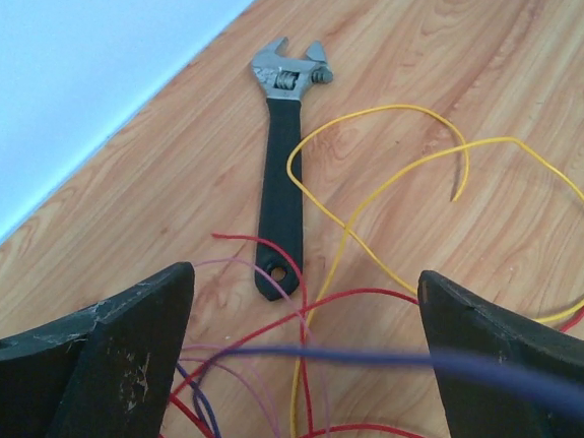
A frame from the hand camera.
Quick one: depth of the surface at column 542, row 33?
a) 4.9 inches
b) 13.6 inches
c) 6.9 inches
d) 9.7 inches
d) 9.7 inches
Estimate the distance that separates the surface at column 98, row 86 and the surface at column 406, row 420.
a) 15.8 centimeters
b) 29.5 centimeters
b) 29.5 centimeters
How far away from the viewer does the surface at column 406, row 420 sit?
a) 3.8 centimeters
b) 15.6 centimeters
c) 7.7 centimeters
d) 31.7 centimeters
b) 15.6 centimeters
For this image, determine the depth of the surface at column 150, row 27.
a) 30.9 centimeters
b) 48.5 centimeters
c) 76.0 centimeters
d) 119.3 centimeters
a) 30.9 centimeters
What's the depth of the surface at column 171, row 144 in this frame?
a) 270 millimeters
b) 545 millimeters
a) 270 millimeters
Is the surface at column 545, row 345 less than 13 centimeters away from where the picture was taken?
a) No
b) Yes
b) Yes
